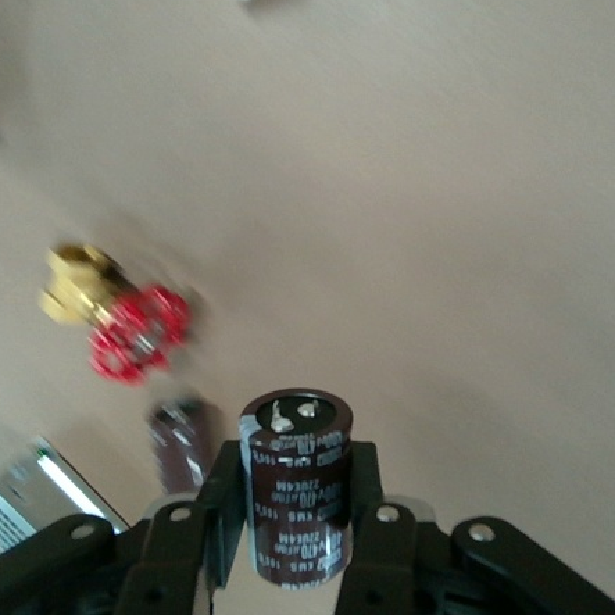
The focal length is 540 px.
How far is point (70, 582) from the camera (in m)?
0.10
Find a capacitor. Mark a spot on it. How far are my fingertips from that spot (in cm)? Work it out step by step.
Where the fingertips would meet: at (296, 491), depth ≈ 16.4 cm
Capacitor: at (293, 428), depth ≈ 14.0 cm
Forward = object depth - fingertip depth = 14.0 - 16.4 = -2.4 cm
Right of the fingertips ≈ 0.1 cm
Down from the fingertips ≈ -2.6 cm
Straight-line distance = √(forward² + right² + down²) = √((-2.4)² + 0.1² + (-2.6)²) = 3.5 cm
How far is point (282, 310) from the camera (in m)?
0.26
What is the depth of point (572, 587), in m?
0.09
